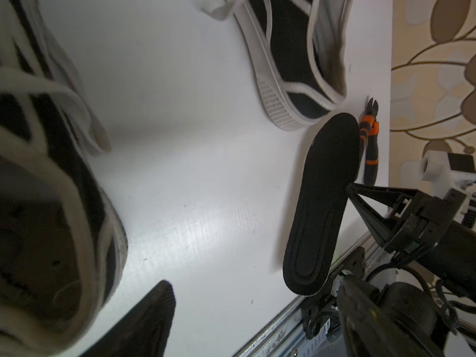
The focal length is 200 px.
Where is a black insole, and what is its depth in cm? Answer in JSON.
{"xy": [333, 160], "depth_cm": 28.4}
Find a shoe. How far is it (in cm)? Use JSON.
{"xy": [49, 243], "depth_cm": 12.3}
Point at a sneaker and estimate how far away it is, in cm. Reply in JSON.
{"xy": [293, 31], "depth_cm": 16.0}
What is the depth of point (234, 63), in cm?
20.1
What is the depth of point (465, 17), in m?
0.375
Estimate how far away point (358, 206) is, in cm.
27.0
